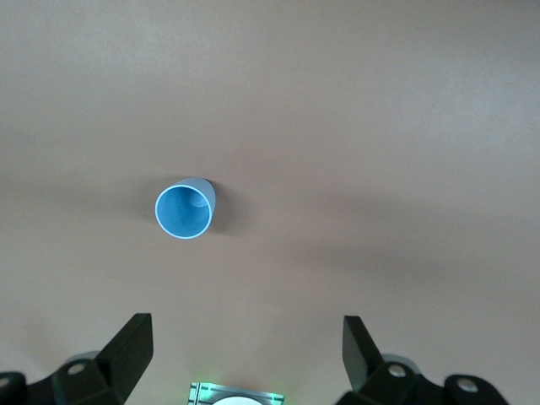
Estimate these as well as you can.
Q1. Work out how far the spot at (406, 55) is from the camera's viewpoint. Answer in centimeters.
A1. 48.5 cm

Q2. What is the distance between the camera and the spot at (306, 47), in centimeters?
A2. 48.2 cm

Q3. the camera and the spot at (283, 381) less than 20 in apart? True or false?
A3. false

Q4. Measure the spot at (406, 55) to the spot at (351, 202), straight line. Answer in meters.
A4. 0.240 m

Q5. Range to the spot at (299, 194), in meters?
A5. 0.546 m

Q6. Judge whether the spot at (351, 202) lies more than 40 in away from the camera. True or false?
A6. false

